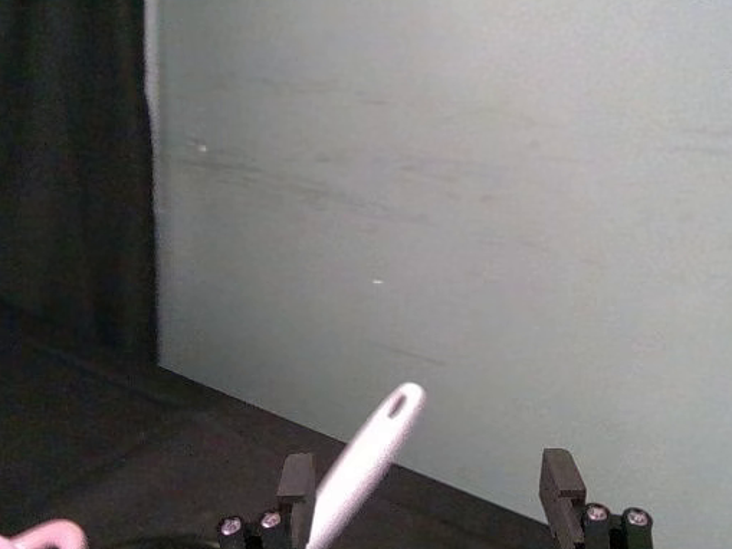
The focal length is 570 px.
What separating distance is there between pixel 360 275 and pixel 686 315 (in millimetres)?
406

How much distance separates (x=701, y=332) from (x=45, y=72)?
921 millimetres

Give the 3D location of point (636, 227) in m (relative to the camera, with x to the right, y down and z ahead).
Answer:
(0.297, -0.051, 0.607)

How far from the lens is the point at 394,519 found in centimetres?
39.1

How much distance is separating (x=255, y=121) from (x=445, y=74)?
29.6 centimetres

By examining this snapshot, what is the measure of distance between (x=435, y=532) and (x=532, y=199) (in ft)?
1.33

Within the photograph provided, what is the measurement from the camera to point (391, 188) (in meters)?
0.74

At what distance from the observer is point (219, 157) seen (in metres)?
0.87

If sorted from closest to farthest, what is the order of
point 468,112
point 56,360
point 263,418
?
point 263,418
point 56,360
point 468,112

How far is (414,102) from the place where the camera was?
2.290 feet

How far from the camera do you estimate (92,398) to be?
0.50 metres

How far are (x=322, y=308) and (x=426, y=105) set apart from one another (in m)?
0.32

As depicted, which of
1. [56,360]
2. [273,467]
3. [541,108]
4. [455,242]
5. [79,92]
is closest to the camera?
[273,467]

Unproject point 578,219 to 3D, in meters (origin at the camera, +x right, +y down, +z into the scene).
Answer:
(0.243, -0.063, 0.634)

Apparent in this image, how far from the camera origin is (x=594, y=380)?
667 millimetres

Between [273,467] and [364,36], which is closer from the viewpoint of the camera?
[273,467]

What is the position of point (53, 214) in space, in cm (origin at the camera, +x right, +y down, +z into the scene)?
(-47.7, -9.2, 87.9)

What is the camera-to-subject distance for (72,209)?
892 millimetres

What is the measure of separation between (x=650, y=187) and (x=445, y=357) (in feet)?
1.08

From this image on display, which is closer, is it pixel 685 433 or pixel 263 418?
pixel 263 418

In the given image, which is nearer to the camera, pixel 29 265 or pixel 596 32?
pixel 596 32

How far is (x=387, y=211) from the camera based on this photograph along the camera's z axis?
749mm

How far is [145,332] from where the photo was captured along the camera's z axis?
3.185ft
